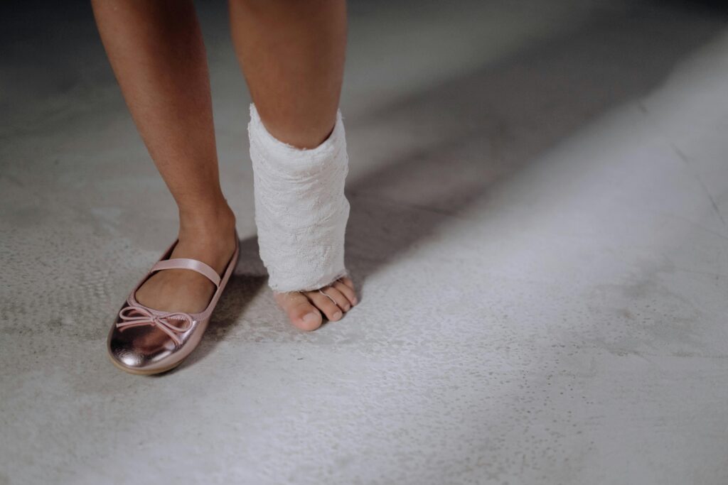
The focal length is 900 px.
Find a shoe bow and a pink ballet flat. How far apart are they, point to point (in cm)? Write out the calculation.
Shoe bow: pixel (155, 321), depth ≈ 78.2 cm
Pink ballet flat: pixel (163, 329), depth ≈ 77.8 cm
Offset across the image ≈ 1.0 cm
Depth offset = 78.2 - 77.8 = 0.4 cm
Total distance = √(offset across the image² + depth offset²) = √(1.0² + 0.4²) = 1.1 cm
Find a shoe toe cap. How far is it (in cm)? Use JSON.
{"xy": [141, 349], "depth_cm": 76.3}
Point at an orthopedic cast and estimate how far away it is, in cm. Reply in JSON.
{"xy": [300, 206], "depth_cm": 76.0}
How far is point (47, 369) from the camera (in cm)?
77.3
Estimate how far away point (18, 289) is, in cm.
85.5
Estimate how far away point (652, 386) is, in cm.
77.7
